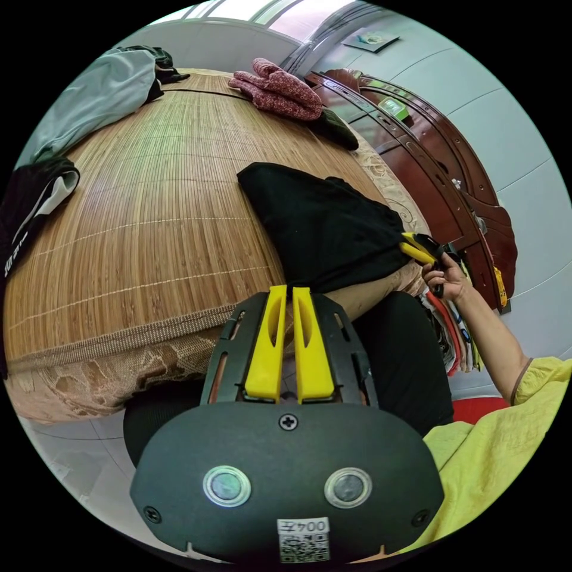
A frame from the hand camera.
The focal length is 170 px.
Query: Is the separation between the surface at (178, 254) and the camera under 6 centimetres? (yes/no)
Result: no
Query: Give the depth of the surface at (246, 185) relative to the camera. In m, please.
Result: about 0.208 metres
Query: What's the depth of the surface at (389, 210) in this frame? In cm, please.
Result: about 47.5 centimetres
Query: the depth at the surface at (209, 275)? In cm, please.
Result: about 15.2 centimetres
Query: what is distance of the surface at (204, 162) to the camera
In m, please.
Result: about 0.196 metres
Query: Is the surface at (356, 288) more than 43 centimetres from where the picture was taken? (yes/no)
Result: no
